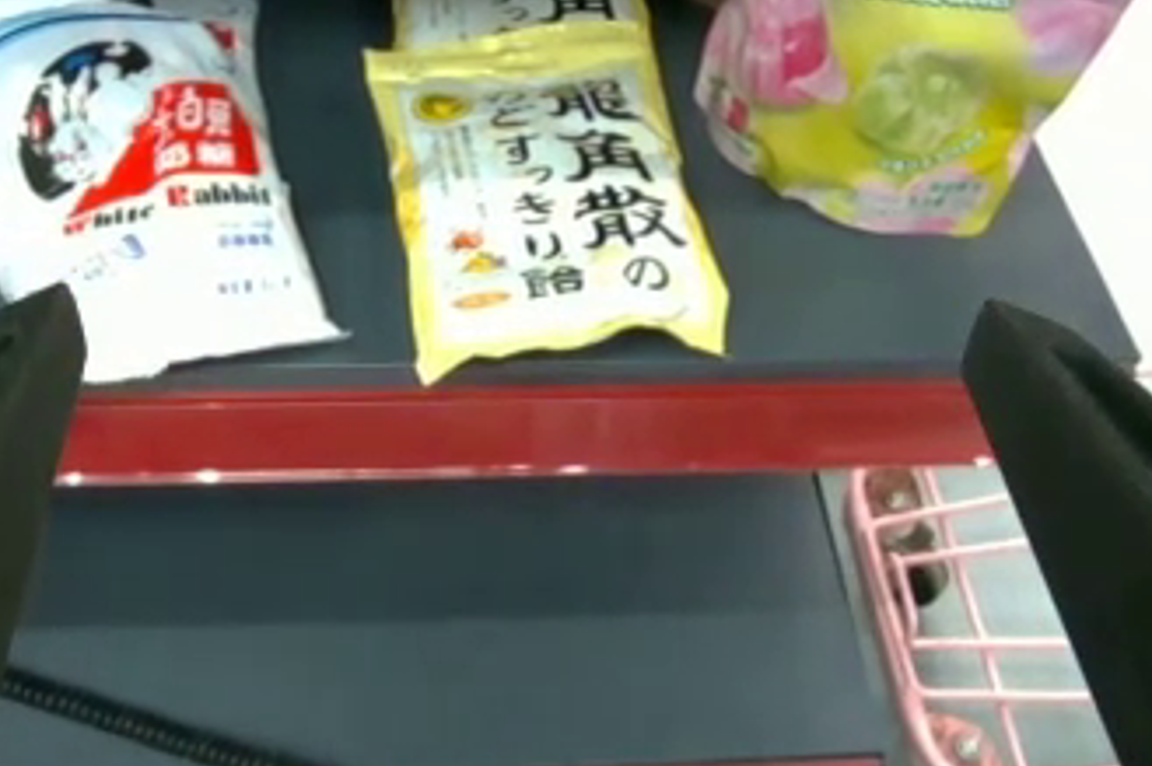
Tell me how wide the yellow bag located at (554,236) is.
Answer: Something like 12.1 centimetres.
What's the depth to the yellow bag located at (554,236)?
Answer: I'd estimate 46.8 centimetres.
